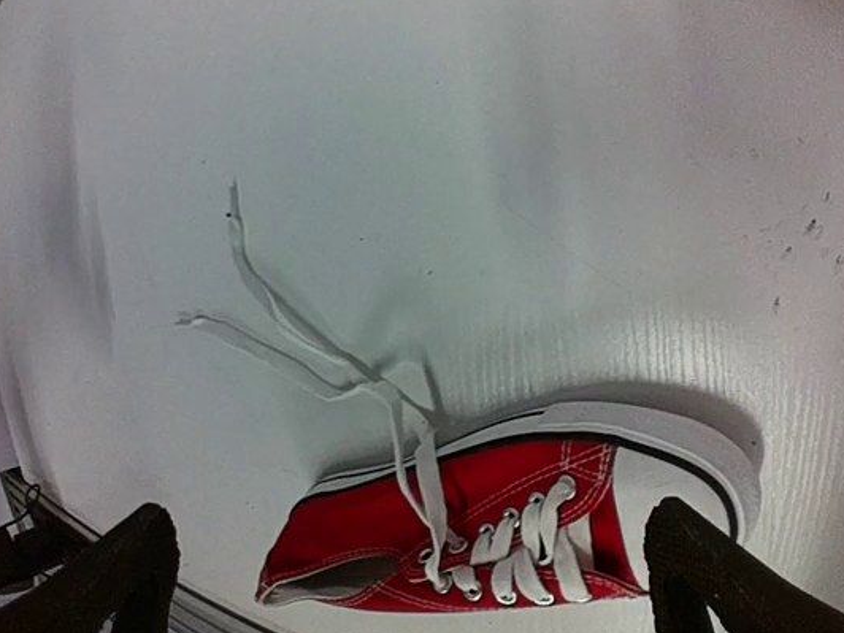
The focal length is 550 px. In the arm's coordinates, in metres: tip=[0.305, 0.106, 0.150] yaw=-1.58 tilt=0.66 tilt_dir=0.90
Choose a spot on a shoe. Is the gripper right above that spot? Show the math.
Shoe: pixel (524, 513)
Spot straight below the gripper: (602, 357)
Gap right in the image ~ -0.019 m
Gap up in the image ~ -0.061 m
Image right, in the arm's axes = (cos(yaw), sin(yaw)) = (cos(-1.58), sin(-1.58)) = (-0.009, -1.000)
Image up, in the arm's axes = (-sin(yaw), cos(yaw)) = (1.000, -0.009)
Move = gap right * image right + gap up * image up = -0.019 * (-0.009, -1.000) + (-0.061) * (1.000, -0.009) = (-0.061, 0.020) m
Goal = tip + move = (0.305, 0.106) + (-0.061, 0.020) = (0.244, 0.126) m
Distance to move = sqrt((-0.061)**2 + 0.020**2) = 0.064 m
Lined up (within 0.02 m)? 0.064 >= 0.02, so no
